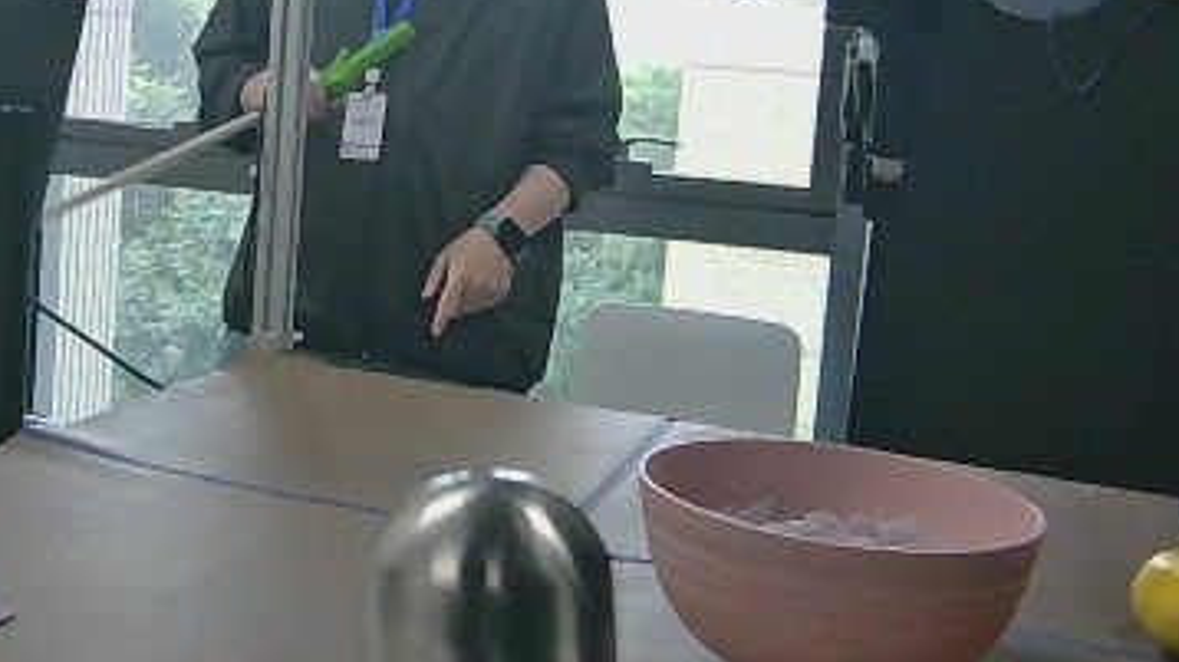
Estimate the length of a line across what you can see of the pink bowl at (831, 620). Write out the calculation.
True span ≈ 16.7 cm
Edges: (650, 541), (1013, 609)
Apparent span = sqrt((1013 - 650)^2 + (609 - 541)^2) = 369 px
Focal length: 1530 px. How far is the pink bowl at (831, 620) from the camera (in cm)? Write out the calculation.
Distance = focal length * true span / apparent span = 1530 * 16.7 / 369 = 69.2 cm
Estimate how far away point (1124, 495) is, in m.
1.187
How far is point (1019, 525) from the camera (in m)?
0.765
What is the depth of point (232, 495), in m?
1.018
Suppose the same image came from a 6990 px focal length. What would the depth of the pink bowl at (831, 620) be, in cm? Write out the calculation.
Distance = focal length * true span / apparent span = 6990 * 16.7 / 369 = 316.3 cm
